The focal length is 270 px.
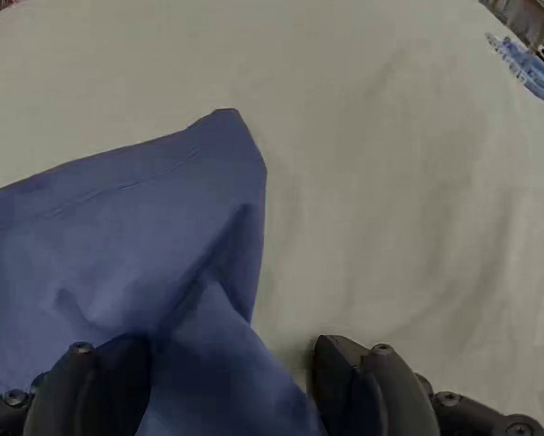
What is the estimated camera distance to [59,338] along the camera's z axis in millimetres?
143

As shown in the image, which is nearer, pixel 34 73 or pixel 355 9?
pixel 34 73

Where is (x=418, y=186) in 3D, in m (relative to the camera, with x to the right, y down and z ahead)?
(0.085, -0.018, 0.141)

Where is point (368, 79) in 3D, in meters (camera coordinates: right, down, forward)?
(0.074, -0.101, 0.175)

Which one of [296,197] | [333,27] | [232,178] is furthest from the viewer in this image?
[333,27]

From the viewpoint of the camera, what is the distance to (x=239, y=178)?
177 millimetres

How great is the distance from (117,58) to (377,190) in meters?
0.213

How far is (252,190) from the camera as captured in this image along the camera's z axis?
17.7 centimetres

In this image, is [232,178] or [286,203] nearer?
[286,203]

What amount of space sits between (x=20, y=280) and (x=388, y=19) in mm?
437

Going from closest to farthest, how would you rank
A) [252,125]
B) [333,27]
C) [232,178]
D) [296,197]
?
[296,197]
[252,125]
[232,178]
[333,27]

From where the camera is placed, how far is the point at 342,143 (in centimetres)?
14.7

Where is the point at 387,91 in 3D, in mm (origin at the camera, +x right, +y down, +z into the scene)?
(86, -90, 171)

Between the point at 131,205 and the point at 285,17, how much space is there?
0.209 metres

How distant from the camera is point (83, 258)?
0.153 m

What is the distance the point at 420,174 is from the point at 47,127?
0.825ft

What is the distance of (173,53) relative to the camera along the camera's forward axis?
0.169 meters

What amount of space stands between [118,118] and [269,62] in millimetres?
112

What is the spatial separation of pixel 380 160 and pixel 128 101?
162mm

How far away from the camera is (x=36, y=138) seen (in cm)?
13.4

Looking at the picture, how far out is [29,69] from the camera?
0.159 m

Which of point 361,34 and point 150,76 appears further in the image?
point 361,34

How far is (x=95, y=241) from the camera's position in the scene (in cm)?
15.5
